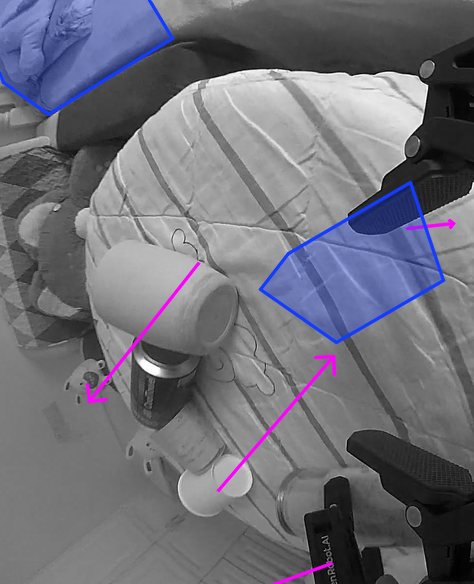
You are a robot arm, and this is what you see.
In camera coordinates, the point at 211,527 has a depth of 153.7 cm.
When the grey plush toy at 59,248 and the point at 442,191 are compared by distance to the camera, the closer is the point at 442,191.
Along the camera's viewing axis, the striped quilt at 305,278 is 18.7 cm out.
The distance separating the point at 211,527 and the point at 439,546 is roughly 208.6 cm.
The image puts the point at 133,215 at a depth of 28.6 cm.
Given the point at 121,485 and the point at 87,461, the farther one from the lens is the point at 121,485.
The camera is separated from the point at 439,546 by 4.6 cm.
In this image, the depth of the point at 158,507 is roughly 165.3 cm.
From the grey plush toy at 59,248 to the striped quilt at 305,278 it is 78.9 cm.
